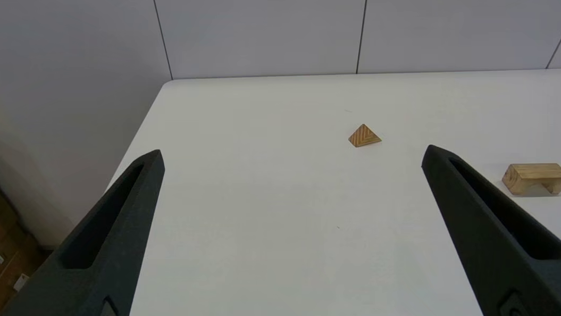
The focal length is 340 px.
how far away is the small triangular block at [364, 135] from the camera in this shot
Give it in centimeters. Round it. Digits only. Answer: 55
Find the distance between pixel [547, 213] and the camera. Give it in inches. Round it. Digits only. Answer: 17
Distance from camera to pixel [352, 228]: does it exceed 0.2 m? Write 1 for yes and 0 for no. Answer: 1
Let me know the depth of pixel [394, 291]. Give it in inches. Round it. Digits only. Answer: 14
